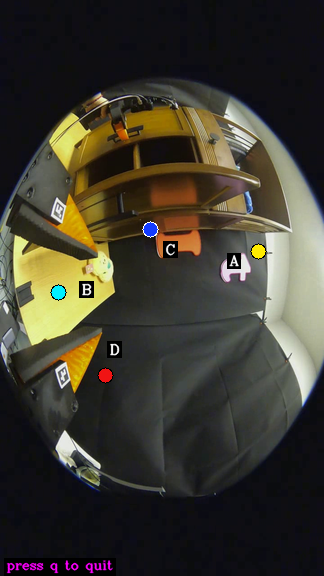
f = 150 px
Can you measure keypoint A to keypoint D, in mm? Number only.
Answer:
1522
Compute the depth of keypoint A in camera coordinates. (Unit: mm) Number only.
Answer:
872
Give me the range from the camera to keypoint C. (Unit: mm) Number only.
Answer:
656
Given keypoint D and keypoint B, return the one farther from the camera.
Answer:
keypoint D
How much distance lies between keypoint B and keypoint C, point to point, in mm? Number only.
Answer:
548
